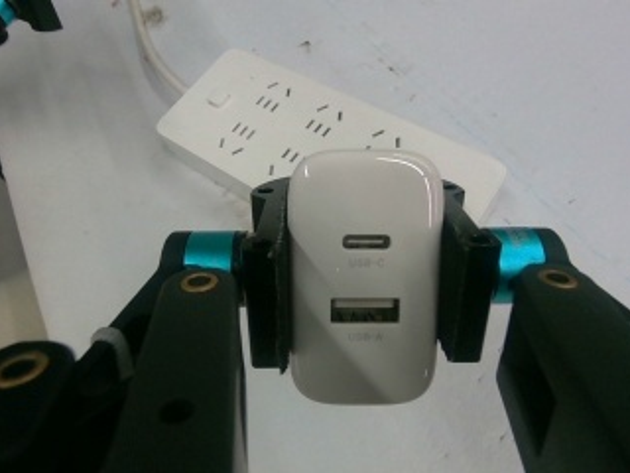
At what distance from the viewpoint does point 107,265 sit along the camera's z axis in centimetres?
28.6

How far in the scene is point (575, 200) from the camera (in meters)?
0.25

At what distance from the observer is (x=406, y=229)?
0.09m

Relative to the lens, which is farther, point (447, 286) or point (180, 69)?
point (180, 69)

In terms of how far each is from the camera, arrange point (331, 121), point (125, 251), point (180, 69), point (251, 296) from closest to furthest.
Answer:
1. point (251, 296)
2. point (331, 121)
3. point (125, 251)
4. point (180, 69)

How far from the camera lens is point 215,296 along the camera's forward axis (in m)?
0.07

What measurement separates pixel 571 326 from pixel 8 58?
507 mm

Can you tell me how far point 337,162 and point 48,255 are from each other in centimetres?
28.1

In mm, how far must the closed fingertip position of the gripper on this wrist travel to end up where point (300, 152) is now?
161

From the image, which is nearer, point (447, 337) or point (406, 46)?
point (447, 337)

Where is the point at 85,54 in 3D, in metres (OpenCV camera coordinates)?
(-0.208, -0.165, 0.387)

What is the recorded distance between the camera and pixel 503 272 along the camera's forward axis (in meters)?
0.09

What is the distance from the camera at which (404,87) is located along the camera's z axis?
308 millimetres

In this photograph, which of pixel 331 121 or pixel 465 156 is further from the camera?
pixel 331 121

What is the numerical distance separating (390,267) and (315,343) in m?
0.03

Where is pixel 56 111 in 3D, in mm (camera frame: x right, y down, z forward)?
(-218, -106, 361)

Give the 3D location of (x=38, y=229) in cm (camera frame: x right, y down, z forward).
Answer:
(-20.0, -0.5, 30.9)

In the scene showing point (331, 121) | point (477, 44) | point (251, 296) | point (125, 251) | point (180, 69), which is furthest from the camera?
point (180, 69)

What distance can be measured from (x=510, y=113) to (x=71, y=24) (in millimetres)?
405

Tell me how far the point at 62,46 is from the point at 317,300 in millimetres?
429

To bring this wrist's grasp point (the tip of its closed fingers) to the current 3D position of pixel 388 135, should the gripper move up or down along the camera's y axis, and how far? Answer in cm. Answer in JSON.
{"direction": "up", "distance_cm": 6.7}

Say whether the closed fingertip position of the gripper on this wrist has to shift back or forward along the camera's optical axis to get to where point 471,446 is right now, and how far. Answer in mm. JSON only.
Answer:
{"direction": "forward", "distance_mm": 94}

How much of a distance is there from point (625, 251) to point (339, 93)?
0.19 metres

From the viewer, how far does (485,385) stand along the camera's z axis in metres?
0.22

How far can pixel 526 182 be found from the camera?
260 millimetres

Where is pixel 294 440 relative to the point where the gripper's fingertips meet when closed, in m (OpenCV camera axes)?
(-0.020, 0.099, 0.109)

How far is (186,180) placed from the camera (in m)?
0.30
